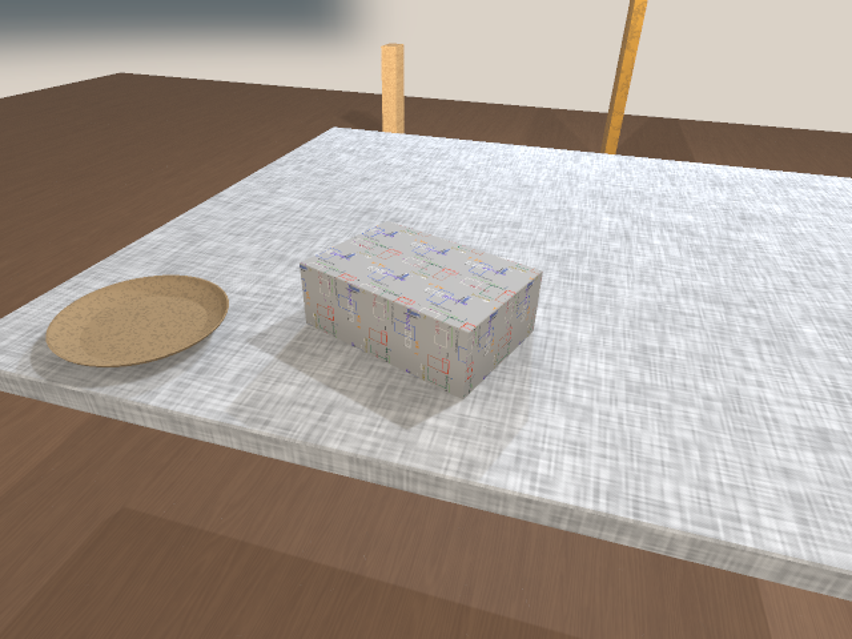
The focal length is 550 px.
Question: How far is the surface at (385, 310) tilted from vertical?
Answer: around 0°

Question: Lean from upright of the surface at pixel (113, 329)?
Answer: around 90°

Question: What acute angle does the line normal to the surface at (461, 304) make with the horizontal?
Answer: around 90°

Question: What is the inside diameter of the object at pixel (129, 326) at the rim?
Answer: around 170 mm

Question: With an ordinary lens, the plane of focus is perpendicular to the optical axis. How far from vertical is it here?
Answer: around 33°

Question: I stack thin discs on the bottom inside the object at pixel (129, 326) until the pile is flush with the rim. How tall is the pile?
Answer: around 14 mm

